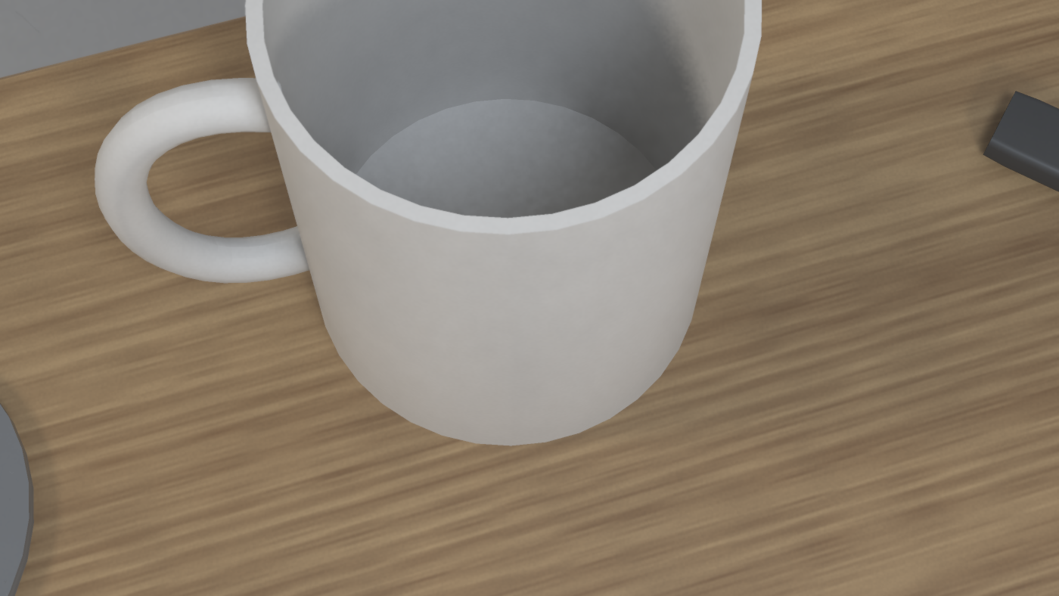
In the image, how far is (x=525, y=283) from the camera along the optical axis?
0.292 m

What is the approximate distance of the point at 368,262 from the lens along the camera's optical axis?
0.987 feet

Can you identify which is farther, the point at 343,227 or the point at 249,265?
the point at 249,265

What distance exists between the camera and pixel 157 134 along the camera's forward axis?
30.1 cm

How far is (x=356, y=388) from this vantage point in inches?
14.92

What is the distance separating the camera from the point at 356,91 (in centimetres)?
36.9

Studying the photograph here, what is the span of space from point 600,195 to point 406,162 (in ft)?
0.155

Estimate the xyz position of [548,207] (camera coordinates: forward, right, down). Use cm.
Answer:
(39.3, 0.4, -2.1)

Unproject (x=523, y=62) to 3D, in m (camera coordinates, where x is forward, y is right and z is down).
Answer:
(0.389, -0.001, -0.055)

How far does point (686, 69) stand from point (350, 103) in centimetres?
7.6

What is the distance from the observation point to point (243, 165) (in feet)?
1.318

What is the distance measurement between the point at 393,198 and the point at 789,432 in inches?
5.41

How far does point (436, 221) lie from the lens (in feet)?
0.897

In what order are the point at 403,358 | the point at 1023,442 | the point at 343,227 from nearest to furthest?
1. the point at 343,227
2. the point at 403,358
3. the point at 1023,442

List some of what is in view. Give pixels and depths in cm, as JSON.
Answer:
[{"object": "mug", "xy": [474, 147], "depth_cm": 40.0}]

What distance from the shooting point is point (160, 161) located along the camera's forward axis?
40.2 centimetres

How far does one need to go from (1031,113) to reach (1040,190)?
0.019 m

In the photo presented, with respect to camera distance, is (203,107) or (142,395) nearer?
(203,107)
